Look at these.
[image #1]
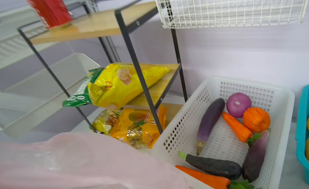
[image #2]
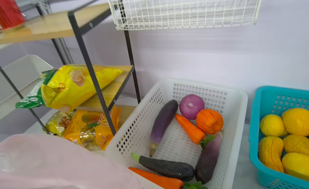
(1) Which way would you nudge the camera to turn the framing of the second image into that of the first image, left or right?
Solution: left
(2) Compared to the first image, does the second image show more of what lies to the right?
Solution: yes
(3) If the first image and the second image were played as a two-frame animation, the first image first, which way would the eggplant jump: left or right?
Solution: left
